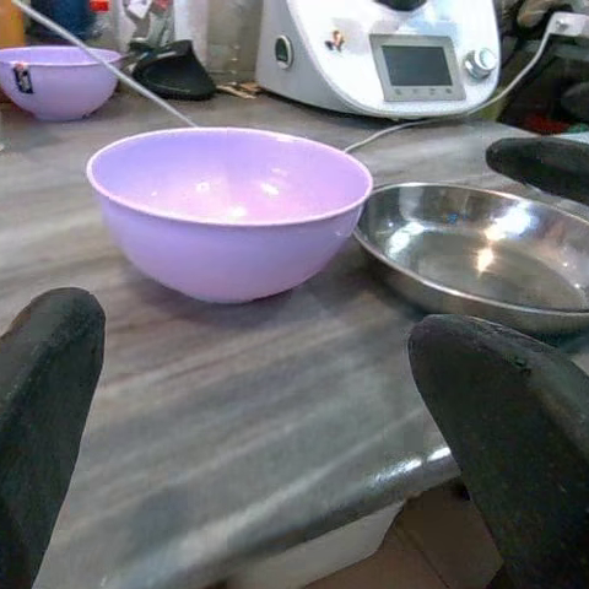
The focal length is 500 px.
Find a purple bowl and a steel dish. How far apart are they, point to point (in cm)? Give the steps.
Purple bowl: at (228, 203), depth ≈ 30.7 cm
Steel dish: at (497, 252), depth ≈ 29.9 cm
Offset in the image plane ≈ 16.6 cm
Depth offset = 30.7 − 29.9 = 0.8 cm
Distance = √(offset in the image plane² + depth offset²) = √(16.6² + 0.8²) = 16.6 cm
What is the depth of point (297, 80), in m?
0.613
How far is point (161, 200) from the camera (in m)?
0.290
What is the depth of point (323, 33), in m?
0.555
